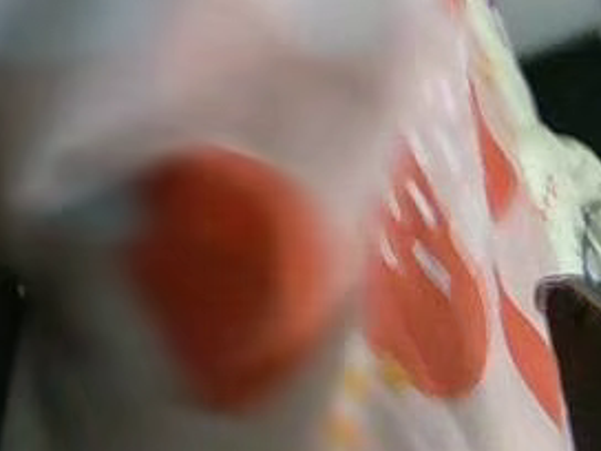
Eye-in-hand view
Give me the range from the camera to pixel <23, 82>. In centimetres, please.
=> The depth is 9.1 cm.
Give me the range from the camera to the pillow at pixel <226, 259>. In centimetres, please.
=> The depth is 9.5 cm.
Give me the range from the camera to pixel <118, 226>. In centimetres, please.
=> The depth is 9.5 cm.
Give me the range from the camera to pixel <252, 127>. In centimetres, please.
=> The depth is 9.9 cm.
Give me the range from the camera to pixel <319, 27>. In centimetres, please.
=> The depth is 10.5 cm.
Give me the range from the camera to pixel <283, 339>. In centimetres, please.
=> The depth is 9.8 cm.
